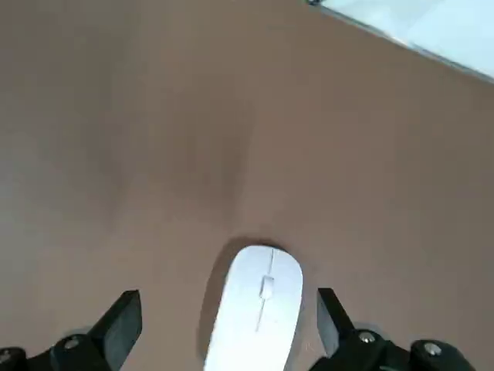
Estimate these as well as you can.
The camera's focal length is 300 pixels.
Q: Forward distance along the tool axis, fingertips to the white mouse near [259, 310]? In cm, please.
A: 5.3
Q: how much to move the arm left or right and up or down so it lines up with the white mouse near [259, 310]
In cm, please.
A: right 1.6 / down 4.0
